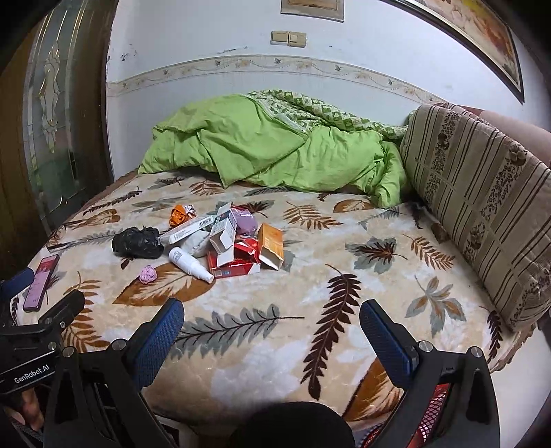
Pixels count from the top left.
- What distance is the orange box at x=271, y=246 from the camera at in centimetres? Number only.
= 37.3
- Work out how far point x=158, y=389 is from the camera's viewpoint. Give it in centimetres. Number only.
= 17.9
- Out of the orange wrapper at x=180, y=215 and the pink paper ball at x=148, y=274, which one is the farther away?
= orange wrapper
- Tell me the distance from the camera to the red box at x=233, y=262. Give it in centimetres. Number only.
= 35.5
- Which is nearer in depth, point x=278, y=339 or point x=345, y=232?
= point x=278, y=339
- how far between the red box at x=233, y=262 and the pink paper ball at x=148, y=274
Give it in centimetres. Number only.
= 14.8
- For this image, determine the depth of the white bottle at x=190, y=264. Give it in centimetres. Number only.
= 33.4
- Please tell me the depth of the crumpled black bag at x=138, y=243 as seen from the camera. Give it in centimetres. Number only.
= 33.8
